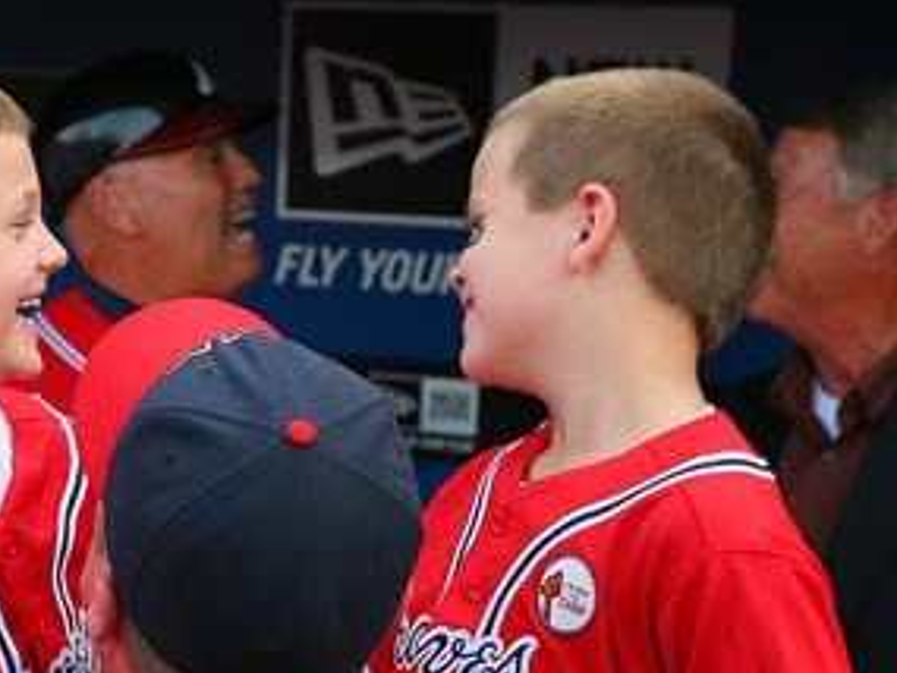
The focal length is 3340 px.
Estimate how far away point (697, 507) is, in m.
2.00
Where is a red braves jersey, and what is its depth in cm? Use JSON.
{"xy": [634, 665], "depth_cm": 203.2}
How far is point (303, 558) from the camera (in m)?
1.71
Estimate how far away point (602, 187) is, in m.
2.09
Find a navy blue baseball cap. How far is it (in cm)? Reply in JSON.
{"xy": [250, 501], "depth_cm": 171.1}
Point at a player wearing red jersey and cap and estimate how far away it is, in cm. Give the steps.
Position in the image: (143, 199)
Endpoints: (67, 410), (184, 58)
Span in pixels = √((184 − 67)² + (410 − 58)²) = 371 px
Actual span ≈ 33.9 cm
Depth = focal length × actual span ÷ span in pixels = 3340 × 33.9 ÷ 371 = 305.2 cm
